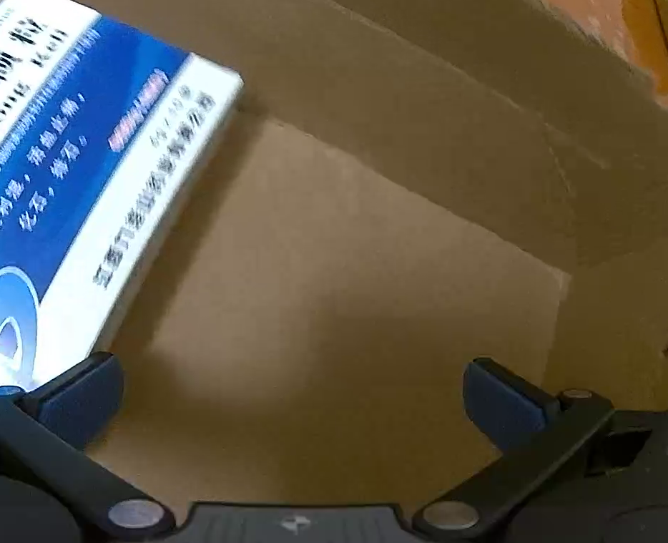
the surface at (429, 177) vs the surface at (20, 456), which is further away
surface at (429, 177)
Could you estimate how far the surface at (33, 378) is from the camera in centimeters? Digits only.
12.6
The surface at (598, 509) or the surface at (384, 491), farther from camera?
surface at (384, 491)
Does the surface at (656, 224) lie beyond 8 cm of the camera?
yes
Please tell me the depth of the surface at (616, 243) as seen from the camera. Give it in centimeters. Digits only.
19.3
What's the length of the vector from the surface at (33, 378) to the surface at (20, 456) in centimeters? Digits only.
7.0
